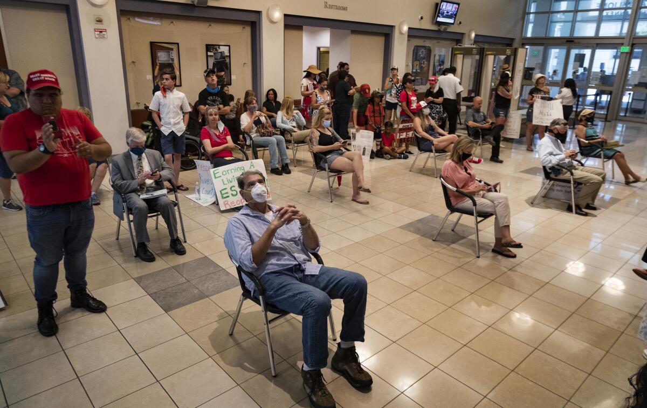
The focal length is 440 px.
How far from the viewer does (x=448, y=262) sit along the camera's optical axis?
4.43m

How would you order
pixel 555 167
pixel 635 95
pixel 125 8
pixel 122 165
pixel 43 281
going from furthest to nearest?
pixel 635 95
pixel 125 8
pixel 555 167
pixel 122 165
pixel 43 281

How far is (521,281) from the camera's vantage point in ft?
13.4

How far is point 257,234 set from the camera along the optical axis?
9.15 ft

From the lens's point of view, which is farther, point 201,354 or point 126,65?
point 126,65

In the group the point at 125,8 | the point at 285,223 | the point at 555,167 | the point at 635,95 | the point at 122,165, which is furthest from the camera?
the point at 635,95

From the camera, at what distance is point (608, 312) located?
3.63m

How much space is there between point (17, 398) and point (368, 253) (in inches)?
121

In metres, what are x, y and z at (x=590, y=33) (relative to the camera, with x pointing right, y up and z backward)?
(9.41, 6.00, -15.47)

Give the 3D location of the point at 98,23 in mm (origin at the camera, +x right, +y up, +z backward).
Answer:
(-3711, 2974, -7227)

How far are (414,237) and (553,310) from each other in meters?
1.70

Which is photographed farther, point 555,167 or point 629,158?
point 629,158

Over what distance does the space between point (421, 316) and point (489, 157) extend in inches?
263

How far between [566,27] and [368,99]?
11.4 metres

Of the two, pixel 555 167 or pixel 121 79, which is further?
pixel 121 79

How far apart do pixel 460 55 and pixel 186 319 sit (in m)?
13.4

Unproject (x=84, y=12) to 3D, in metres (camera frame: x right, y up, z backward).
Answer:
(-3.86, 3.09, -7.07)

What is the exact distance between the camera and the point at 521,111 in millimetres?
11109

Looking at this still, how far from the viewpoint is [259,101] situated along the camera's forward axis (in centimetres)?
988

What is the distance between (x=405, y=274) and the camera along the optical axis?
4.12 m

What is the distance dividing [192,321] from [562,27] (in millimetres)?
17638

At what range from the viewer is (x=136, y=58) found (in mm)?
8039

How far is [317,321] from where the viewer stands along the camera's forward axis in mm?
2459
